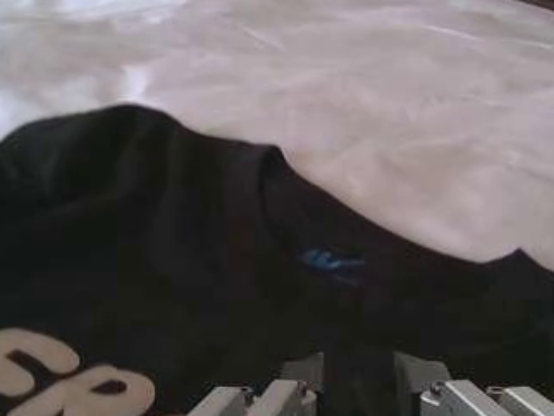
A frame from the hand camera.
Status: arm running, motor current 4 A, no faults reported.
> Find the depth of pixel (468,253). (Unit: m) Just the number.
0.378
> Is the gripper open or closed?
The gripper is open, with a gap between its fingers.
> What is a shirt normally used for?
It is worn on the upper body as clothing.
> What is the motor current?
The motor current is 4 A.
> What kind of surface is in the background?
It is a pale, whitish surface with a slightly mottled look.
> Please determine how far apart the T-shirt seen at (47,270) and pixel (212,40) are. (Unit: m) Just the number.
0.413
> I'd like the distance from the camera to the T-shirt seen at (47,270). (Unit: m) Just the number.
0.308
